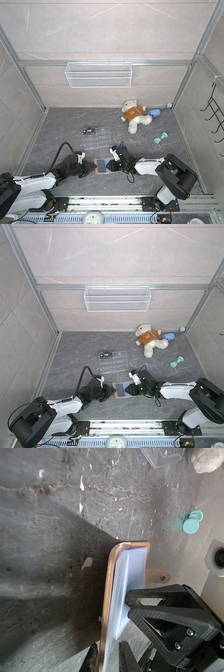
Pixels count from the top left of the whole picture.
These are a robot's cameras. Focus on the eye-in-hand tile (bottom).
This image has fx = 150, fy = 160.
How far off is the pale blue sleeve at 130,573 from the fingertips in each gripper direction? Tell me briefly.

Looks like 0.9 inches right, 0.6 inches up and 3.1 inches forward.

